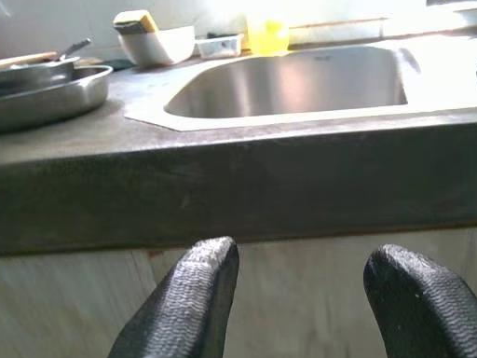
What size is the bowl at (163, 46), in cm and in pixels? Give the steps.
Real size ~ 11.8 cm
Edges: (125, 51), (194, 43)
Size in the image = sqrt((194 - 125)**2 + (51 - 43)**2) = 69 px
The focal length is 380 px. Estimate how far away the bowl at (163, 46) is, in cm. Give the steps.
Depth = focal length * real size / size in the image = 380 * 11.8 / 69 = 65.0 cm
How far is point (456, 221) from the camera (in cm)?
27.4
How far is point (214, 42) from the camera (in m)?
0.654
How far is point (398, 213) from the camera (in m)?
0.271
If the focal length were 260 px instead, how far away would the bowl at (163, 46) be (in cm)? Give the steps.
Depth = focal length * real size / size in the image = 260 * 11.8 / 69 = 44.5 cm
